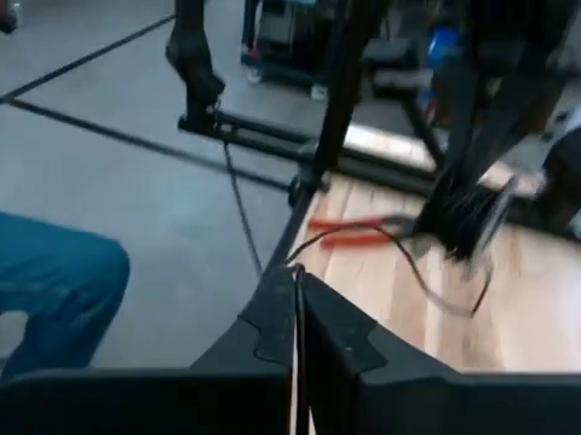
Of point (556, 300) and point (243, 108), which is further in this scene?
point (243, 108)

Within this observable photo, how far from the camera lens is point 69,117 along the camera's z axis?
200.9cm

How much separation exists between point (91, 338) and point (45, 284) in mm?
153

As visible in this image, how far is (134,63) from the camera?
8.499 feet

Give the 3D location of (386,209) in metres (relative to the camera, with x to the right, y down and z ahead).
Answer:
(0.149, -0.012, 0.629)

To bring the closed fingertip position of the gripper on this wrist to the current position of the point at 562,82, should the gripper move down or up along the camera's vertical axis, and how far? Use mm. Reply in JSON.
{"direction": "up", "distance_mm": 96}

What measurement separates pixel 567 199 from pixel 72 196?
5.461 feet

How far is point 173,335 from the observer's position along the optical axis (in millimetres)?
1207

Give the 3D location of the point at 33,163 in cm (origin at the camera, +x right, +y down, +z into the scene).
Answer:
(-118.7, -24.9, 170.5)

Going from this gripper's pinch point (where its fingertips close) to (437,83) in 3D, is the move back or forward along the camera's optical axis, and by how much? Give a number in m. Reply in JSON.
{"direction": "forward", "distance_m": 0.151}

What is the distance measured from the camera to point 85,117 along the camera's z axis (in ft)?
6.670

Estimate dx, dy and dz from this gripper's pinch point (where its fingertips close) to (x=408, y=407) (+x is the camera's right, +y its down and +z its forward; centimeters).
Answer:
(1.2, 0.3, -6.3)

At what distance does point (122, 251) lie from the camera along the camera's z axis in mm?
685

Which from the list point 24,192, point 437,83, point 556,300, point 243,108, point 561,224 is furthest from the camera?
point 243,108

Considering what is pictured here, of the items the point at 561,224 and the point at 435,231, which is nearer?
the point at 435,231

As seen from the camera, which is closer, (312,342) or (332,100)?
(312,342)

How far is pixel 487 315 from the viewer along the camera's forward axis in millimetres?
505

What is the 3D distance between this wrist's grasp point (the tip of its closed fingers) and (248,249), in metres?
1.423

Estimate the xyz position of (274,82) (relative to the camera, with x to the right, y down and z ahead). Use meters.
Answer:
(-0.114, -0.898, 2.606)

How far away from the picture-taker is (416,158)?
731mm

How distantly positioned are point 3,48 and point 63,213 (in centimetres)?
183.5

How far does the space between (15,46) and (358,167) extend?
116.64 inches

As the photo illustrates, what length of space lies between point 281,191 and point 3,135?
1410 millimetres

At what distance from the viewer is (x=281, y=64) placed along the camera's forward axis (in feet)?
8.317

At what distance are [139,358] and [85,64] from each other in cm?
217.5

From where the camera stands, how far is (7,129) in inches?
73.41

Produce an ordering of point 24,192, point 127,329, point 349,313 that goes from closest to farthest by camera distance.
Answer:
point 349,313
point 127,329
point 24,192
